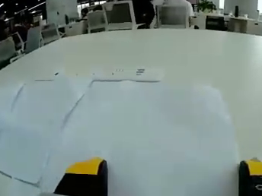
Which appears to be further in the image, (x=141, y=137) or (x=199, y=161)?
(x=141, y=137)

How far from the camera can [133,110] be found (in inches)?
7.56

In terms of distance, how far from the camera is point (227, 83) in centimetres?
21.5

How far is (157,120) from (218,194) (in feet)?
0.330

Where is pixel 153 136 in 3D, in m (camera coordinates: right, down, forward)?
(0.021, 0.037, 0.151)

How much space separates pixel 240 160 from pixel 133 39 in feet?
1.807

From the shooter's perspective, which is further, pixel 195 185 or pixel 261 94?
pixel 261 94

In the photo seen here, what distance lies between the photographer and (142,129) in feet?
0.530

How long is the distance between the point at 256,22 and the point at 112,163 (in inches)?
125.54

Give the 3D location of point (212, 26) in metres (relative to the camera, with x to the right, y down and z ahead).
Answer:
(1.539, -1.419, 2.617)

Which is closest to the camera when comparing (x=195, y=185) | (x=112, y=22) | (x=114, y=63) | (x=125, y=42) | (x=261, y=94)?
(x=195, y=185)

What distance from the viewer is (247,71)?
24.7 centimetres

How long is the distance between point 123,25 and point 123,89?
2034mm

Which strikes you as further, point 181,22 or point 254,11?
point 254,11

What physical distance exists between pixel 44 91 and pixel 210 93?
0.289 meters

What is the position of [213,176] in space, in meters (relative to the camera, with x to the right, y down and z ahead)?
(0.059, 0.062, 0.100)

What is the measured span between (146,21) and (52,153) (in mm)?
2156

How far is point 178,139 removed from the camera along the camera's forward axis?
5.58 inches

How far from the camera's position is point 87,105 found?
215mm

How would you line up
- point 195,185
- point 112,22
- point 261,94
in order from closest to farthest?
point 195,185, point 261,94, point 112,22

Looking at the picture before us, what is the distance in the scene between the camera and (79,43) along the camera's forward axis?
64.9 cm

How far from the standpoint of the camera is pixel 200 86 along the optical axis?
22.0cm

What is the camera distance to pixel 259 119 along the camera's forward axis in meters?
0.138
